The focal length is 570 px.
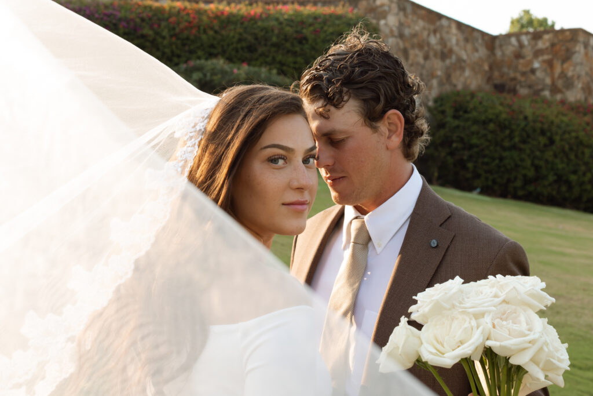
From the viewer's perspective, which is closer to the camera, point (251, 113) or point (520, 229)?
point (251, 113)

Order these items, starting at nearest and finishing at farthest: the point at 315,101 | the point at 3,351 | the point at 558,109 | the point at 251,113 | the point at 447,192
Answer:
1. the point at 3,351
2. the point at 251,113
3. the point at 315,101
4. the point at 447,192
5. the point at 558,109

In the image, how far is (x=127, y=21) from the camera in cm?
1177

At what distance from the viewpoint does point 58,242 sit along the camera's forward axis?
175 centimetres

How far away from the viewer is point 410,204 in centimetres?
289

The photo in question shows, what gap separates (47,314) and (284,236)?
535cm

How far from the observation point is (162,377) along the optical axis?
1.61 m

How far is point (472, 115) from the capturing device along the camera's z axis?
14734 millimetres

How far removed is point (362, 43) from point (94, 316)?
2103mm

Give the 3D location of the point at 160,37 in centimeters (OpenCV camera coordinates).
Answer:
(-285, -334, 1195)

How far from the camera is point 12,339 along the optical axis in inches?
66.0

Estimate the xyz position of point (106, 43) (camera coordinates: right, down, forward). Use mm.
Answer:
(-715, -579, 2150)

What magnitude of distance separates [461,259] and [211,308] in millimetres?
1313

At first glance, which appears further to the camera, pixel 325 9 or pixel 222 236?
pixel 325 9

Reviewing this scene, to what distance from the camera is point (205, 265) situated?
1711mm

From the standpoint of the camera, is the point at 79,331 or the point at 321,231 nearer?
the point at 79,331

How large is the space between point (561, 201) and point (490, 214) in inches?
219

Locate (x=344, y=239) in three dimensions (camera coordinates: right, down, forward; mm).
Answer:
(251, 219, 3010)

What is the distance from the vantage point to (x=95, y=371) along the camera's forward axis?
1665 mm

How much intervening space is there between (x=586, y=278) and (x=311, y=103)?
19.7ft

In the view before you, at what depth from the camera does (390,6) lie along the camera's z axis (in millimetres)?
15031

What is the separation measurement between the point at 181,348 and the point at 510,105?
1519 centimetres

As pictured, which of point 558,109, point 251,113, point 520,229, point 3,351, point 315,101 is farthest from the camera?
point 558,109
